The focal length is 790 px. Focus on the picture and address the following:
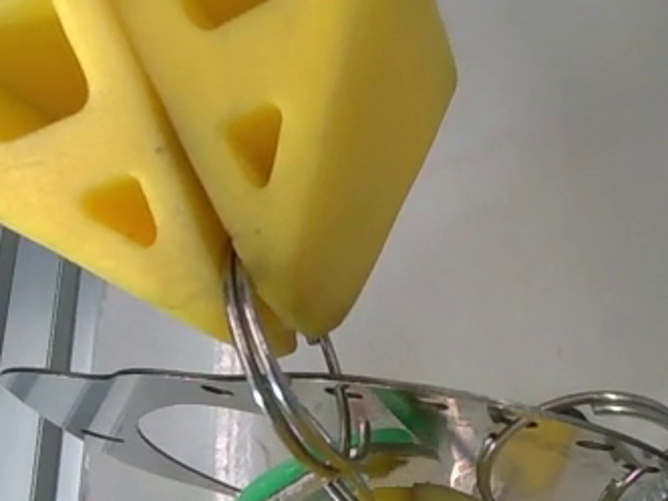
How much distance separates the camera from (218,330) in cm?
6.7

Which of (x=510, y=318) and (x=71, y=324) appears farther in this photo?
(x=71, y=324)

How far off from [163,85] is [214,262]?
15 millimetres

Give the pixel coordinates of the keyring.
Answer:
(260, 351)

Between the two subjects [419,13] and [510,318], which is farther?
[510,318]

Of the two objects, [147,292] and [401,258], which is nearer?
[147,292]

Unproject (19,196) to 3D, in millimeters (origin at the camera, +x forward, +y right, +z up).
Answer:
(67, -26, 4)

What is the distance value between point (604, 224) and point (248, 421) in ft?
0.462

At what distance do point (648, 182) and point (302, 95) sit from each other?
24.0cm

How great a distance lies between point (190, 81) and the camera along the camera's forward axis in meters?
0.064

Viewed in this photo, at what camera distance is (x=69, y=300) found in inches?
12.42

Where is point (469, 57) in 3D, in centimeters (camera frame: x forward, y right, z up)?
(31.8, 5.5, 7.9)

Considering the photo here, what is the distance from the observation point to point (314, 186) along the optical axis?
0.064m

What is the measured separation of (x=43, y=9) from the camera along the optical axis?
0.066 m

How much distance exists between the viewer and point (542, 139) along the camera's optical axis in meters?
0.292

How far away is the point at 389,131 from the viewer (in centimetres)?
7.2

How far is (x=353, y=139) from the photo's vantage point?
67 millimetres

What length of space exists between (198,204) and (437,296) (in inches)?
8.50
